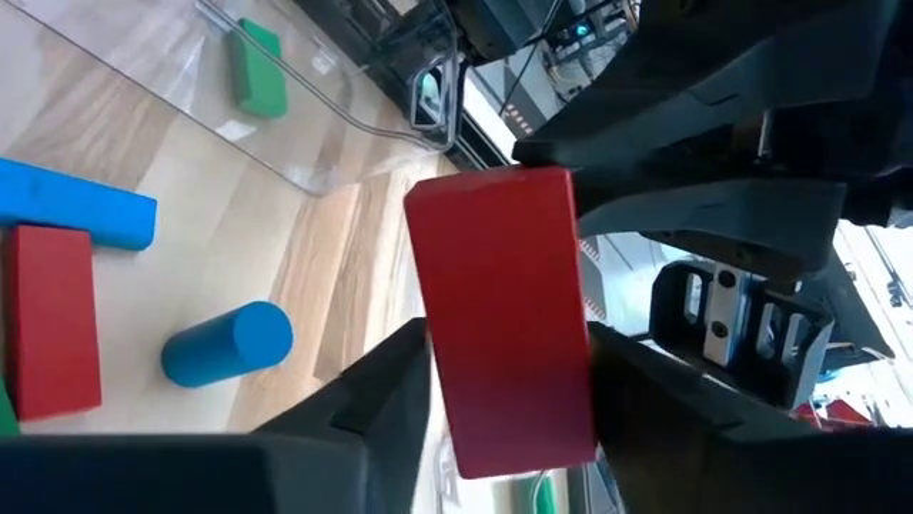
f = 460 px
Is the blue cylinder narrower than a width of 0.053m? Return a boolean.
Answer: true
Looking at the green block near (257, 64), would the blue cylinder have to come closer to the camera or go farther from it to end up there?
Answer: farther
Taking the flat red bar near (53, 320) as the reference, is the green block near (257, 64) closer or farther from the camera's point of view?
Answer: farther
left or right: which way does the green block near (257, 64) go to reach the flat red bar near (53, 320)?
Answer: left
The long blue bar near (74, 203) stays put; if you carried the blue cylinder there, would you move it right or left across the image?
Answer: left
Toward the green block near (257, 64), does the flat red bar near (53, 320) need to move up or down in the image?
Answer: up
